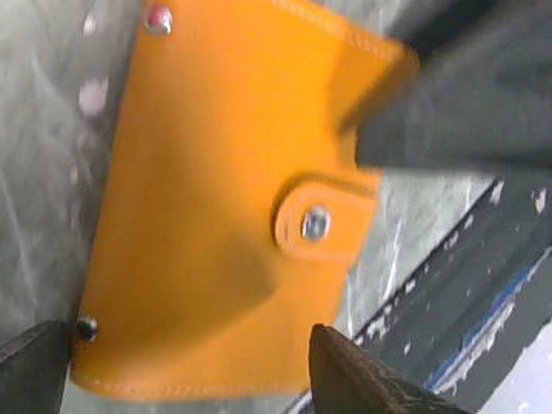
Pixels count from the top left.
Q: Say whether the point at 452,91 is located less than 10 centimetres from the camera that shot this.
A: Nope.
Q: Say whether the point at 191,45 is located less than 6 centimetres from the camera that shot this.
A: Nope.
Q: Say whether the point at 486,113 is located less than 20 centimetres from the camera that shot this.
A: Yep.
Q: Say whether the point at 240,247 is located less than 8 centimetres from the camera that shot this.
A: Nope.
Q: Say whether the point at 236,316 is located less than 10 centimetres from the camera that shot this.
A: Nope.
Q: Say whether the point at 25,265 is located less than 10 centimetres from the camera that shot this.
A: Nope.
